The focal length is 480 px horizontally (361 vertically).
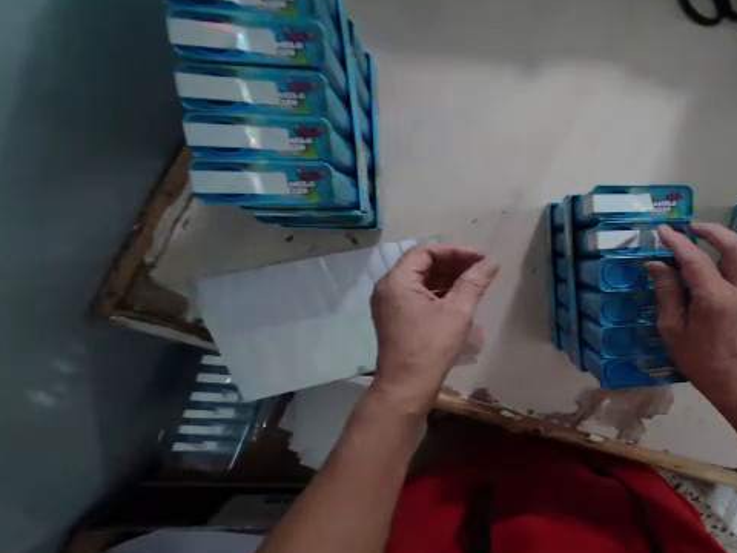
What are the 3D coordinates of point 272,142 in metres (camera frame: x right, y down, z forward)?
(-0.052, -0.110, 0.367)

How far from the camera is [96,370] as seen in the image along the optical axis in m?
0.759

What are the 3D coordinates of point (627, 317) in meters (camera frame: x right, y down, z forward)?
(0.189, 0.040, 0.330)

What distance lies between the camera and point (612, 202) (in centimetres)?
32.6

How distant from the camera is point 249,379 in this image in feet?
1.927

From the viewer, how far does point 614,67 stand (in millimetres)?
497

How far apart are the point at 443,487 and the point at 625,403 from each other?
0.274 m

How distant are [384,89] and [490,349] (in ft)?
1.227

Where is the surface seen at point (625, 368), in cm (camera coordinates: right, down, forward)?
(19.4, 9.6, 33.7)

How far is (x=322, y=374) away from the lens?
0.573 metres

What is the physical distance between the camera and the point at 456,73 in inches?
20.65

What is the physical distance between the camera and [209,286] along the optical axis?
602mm

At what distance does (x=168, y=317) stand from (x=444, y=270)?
0.333m

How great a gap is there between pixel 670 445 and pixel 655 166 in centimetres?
47.4

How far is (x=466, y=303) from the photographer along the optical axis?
1.094 ft

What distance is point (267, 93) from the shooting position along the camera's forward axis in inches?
14.31
